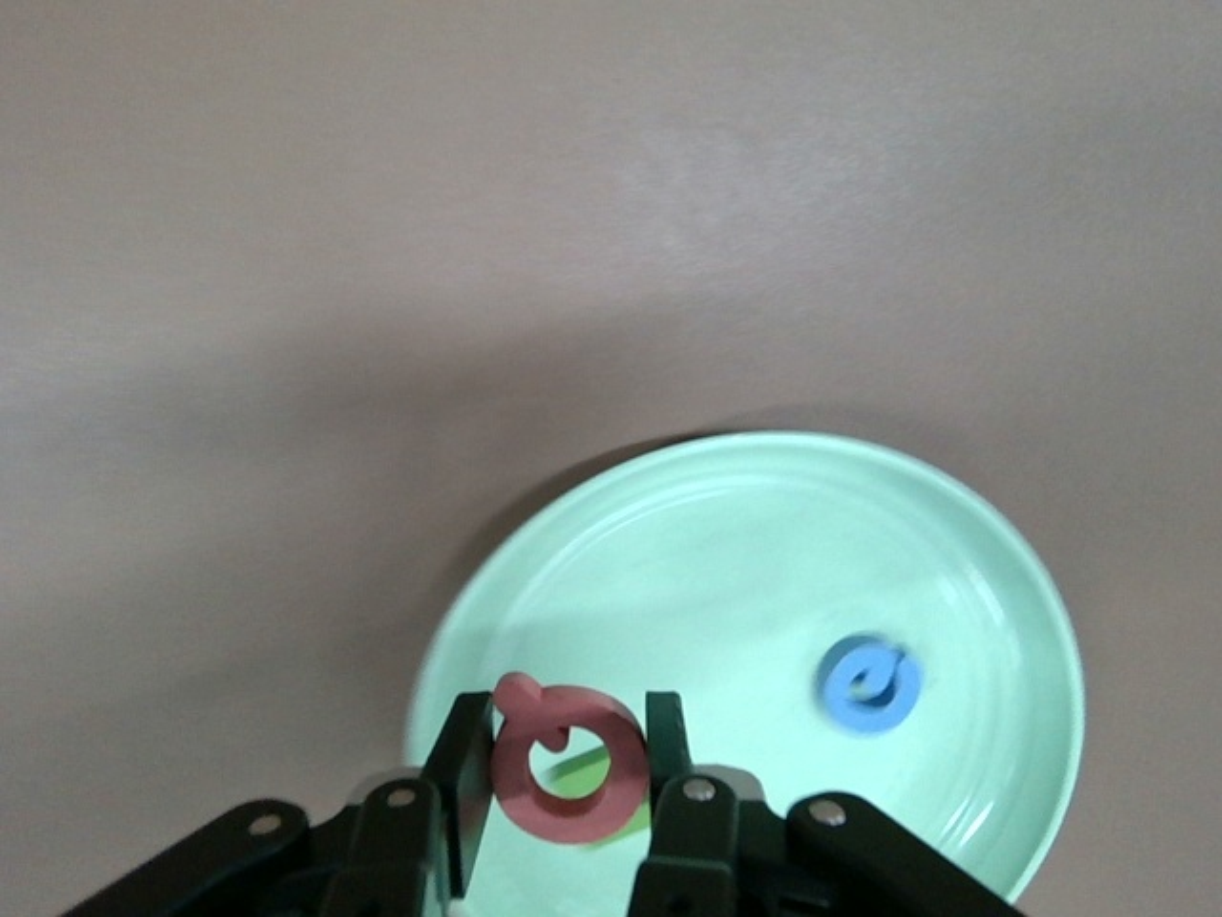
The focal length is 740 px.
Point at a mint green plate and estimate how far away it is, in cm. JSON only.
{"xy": [701, 572], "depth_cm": 22.3}
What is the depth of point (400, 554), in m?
0.220
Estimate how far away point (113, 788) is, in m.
0.230
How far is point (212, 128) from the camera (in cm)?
19.3
